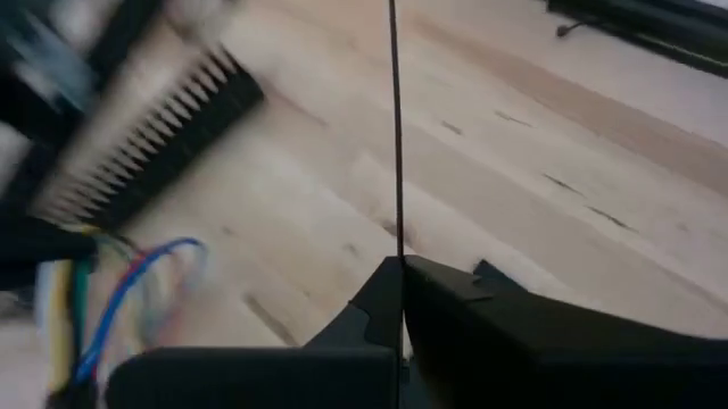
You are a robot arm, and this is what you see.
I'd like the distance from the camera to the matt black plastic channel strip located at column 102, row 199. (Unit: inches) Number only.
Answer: 15.2
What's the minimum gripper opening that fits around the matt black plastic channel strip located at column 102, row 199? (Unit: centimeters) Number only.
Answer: 6.3
